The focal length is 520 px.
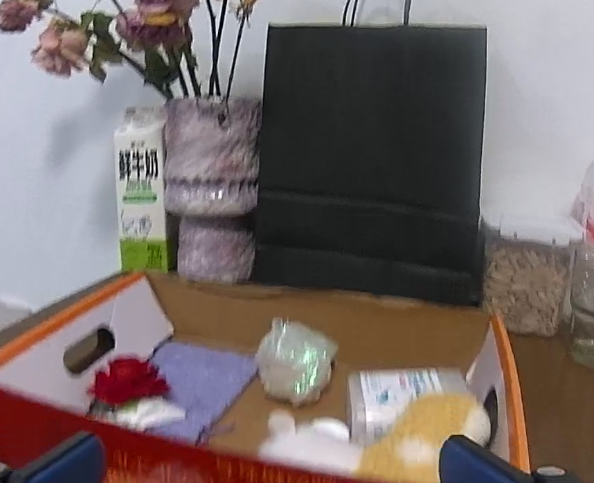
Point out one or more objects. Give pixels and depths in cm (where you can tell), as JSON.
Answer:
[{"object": "black paper bag", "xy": [373, 163], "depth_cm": 55.9}, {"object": "white packet", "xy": [401, 391]}, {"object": "pale green wrapped ball", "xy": [297, 357], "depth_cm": 37.3}, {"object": "open orange-and-red cardboard box", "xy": [507, 371], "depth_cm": 30.7}, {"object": "milk carton", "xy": [141, 194], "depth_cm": 69.2}, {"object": "yellow-and-white plush toy", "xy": [411, 436], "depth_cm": 25.4}]

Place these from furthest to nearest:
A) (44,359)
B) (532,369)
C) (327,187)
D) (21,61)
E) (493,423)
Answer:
(21,61) → (327,187) → (532,369) → (44,359) → (493,423)

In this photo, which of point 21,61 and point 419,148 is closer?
point 419,148

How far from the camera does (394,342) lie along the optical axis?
1.421 ft

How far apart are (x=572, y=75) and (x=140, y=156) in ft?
1.89

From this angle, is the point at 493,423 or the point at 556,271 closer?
the point at 493,423

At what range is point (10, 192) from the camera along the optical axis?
0.93 m

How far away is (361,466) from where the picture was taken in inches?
9.62

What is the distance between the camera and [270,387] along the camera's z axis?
380 mm

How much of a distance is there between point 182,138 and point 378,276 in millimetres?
288

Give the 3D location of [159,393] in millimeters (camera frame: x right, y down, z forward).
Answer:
(-100, 108, 352)

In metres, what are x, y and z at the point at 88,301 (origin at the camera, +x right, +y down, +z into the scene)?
(-0.174, 0.047, 0.403)

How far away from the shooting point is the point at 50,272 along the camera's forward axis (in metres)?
0.93

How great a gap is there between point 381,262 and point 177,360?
0.26 meters

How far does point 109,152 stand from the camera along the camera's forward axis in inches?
32.39

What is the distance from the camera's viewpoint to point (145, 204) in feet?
2.28

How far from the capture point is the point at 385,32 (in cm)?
52.7

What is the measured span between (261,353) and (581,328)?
0.35 meters
